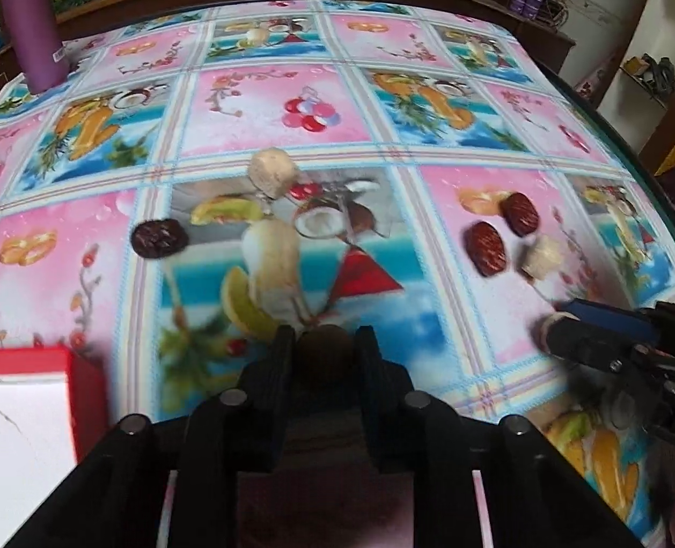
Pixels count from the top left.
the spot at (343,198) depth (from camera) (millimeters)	172
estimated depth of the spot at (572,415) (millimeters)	122
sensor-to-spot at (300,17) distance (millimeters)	314
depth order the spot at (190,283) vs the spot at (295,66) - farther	spot at (295,66)
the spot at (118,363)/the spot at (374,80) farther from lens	spot at (374,80)
